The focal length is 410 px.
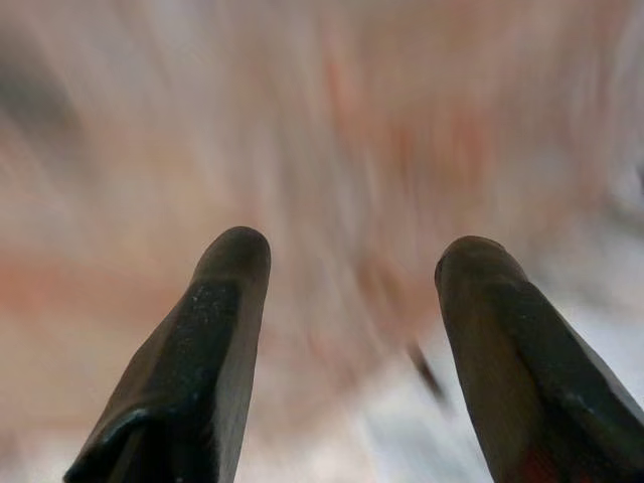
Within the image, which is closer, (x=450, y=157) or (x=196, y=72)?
(x=196, y=72)

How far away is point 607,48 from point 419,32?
0.18 m

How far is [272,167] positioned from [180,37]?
73 mm

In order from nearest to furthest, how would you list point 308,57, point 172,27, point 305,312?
point 172,27 < point 308,57 < point 305,312

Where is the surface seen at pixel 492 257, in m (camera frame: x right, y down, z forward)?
(0.038, 0.004, 0.091)

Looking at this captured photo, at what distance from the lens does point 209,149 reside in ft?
0.57

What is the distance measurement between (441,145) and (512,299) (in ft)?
0.67

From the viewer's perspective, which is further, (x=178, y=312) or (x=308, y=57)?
(x=308, y=57)

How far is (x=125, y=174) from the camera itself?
6.41 inches

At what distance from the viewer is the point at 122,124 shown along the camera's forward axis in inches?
5.86

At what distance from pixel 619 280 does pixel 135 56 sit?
92.1cm

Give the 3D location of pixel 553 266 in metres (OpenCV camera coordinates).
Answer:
(0.467, 0.056, 0.822)

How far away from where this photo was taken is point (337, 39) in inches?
6.71

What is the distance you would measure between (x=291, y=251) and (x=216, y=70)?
0.12m

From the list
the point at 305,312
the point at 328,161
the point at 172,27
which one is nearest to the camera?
the point at 172,27

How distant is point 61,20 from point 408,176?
0.19 metres

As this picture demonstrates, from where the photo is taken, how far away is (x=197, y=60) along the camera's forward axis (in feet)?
0.48

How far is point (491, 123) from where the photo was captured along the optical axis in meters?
0.27

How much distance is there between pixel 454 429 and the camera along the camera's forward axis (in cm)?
74.1

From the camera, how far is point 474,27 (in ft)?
0.67

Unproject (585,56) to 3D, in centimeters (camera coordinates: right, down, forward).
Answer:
(17.5, -12.1, 27.1)

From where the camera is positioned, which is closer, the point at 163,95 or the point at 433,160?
the point at 163,95

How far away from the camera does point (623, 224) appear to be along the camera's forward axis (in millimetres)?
810
